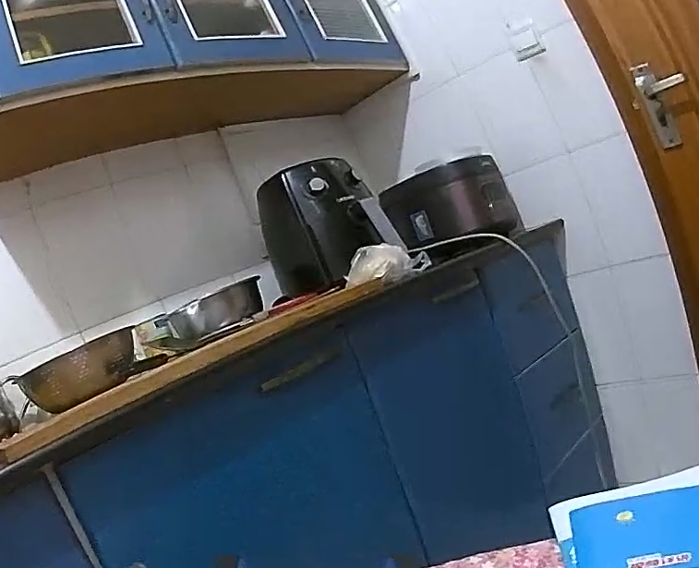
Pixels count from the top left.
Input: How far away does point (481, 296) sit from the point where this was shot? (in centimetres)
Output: Around 111.4cm.
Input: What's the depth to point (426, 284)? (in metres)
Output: Estimated at 1.000m.
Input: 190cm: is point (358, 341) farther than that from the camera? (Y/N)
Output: N
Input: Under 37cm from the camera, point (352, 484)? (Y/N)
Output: N
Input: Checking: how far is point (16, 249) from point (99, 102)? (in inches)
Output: They're about 13.8in apart.
